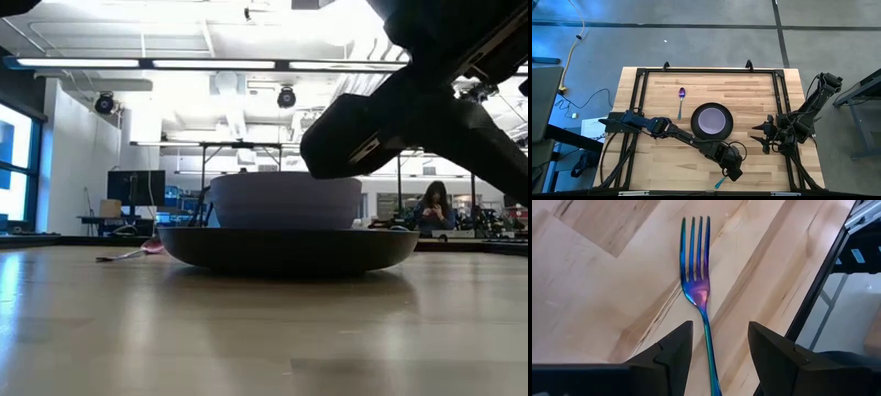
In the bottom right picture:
Determine the axial distance between the fingertips and the fork @ (697, 293).
(a) 4 centimeters
(b) 2 centimeters
(a) 4 centimeters
aim check on the fork @ (697, 293), tolerance 1 centimeter
(a) No
(b) Yes
(a) No
